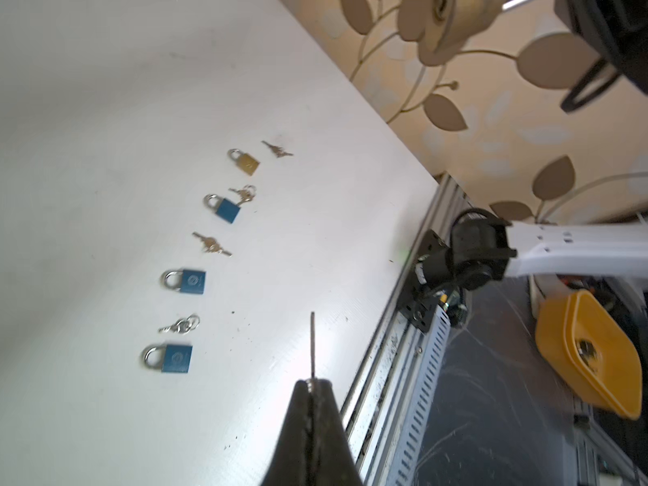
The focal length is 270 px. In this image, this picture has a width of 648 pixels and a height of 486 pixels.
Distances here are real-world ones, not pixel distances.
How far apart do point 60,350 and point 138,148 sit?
21.8 cm

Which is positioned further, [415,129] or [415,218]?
[415,129]

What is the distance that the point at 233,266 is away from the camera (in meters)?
0.336

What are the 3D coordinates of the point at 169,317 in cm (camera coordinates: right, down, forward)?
(-16.4, 7.4, 28.2)

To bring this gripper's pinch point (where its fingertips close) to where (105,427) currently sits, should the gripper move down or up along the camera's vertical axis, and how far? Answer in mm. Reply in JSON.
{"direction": "down", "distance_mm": 99}

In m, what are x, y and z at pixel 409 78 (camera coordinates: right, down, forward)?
(0.194, -0.349, 0.624)

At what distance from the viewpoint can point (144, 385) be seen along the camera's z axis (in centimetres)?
25.3

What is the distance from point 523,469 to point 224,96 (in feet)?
2.478

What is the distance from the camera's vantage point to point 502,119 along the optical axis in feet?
1.919

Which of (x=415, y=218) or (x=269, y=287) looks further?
(x=415, y=218)

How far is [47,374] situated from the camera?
8.74 inches

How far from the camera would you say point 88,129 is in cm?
30.3

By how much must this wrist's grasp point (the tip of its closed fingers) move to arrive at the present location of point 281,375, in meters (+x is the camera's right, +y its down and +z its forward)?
(-0.047, 0.096, 0.228)

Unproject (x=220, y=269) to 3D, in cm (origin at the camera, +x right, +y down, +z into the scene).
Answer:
(-12.7, 3.0, 32.6)

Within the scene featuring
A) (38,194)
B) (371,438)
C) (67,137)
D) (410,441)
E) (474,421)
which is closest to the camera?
(38,194)

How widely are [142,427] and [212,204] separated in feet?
0.760

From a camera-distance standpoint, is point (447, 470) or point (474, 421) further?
point (474, 421)

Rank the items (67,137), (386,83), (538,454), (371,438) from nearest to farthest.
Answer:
1. (67,137)
2. (371,438)
3. (538,454)
4. (386,83)

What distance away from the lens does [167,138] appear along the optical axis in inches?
13.71

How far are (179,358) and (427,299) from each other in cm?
38.3

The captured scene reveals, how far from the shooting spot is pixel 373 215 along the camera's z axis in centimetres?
50.1

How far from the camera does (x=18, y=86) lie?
0.929ft

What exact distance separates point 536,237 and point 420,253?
7.17 inches

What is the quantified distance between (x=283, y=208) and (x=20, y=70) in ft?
1.073

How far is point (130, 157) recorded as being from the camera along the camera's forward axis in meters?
0.317

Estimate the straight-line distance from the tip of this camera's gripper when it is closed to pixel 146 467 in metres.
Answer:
0.248

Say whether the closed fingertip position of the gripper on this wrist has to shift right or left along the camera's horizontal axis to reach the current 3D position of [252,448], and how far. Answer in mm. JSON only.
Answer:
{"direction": "left", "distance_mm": 71}
